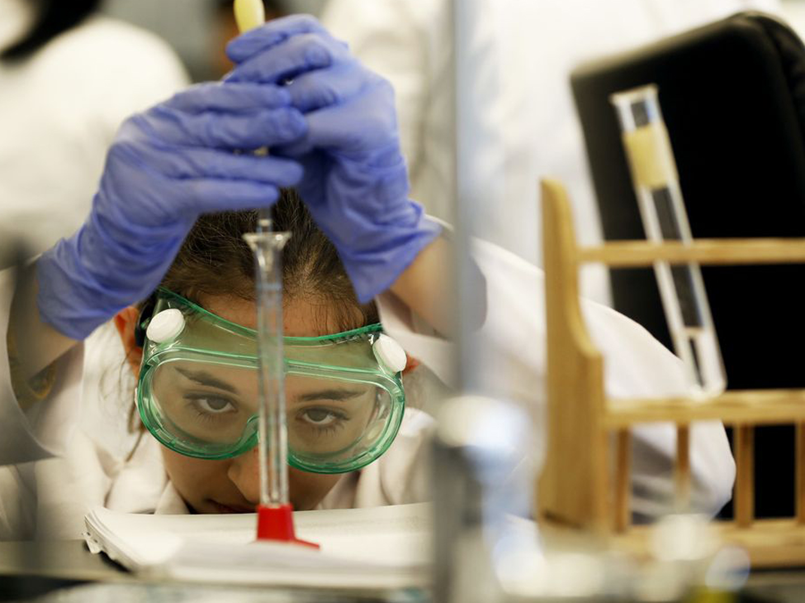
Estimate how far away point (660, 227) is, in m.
2.221
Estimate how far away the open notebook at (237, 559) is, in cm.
223.1
